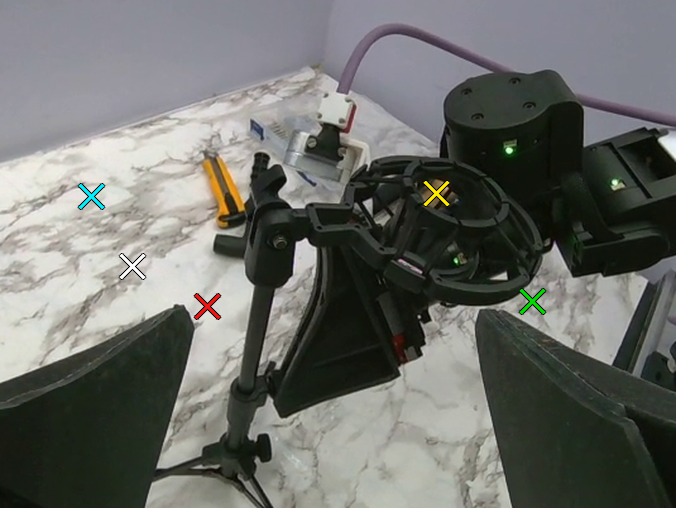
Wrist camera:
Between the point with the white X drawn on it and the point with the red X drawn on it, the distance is 10 centimetres.
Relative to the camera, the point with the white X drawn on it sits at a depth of 55 centimetres.
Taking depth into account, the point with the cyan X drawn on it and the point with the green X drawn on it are 58 centimetres apart.
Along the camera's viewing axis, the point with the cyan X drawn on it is 61 centimetres out.
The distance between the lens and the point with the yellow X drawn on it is 25 centimetres.
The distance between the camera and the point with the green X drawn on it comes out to 65 centimetres.
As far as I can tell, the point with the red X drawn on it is 53 centimetres from the camera.
